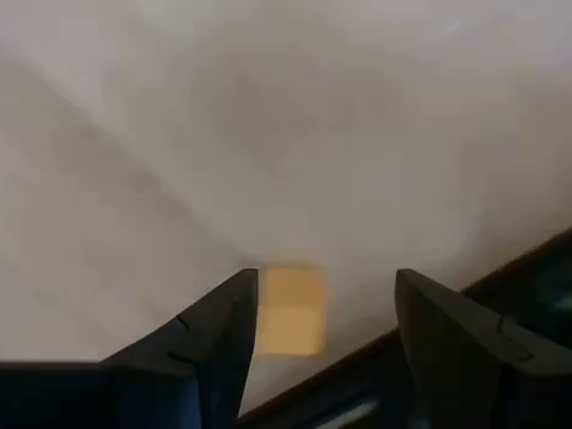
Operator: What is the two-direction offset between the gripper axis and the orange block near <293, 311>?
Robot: Move 0.9 centimetres left and 4.5 centimetres down.
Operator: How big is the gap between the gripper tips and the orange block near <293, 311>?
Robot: I estimate 7.0 centimetres.
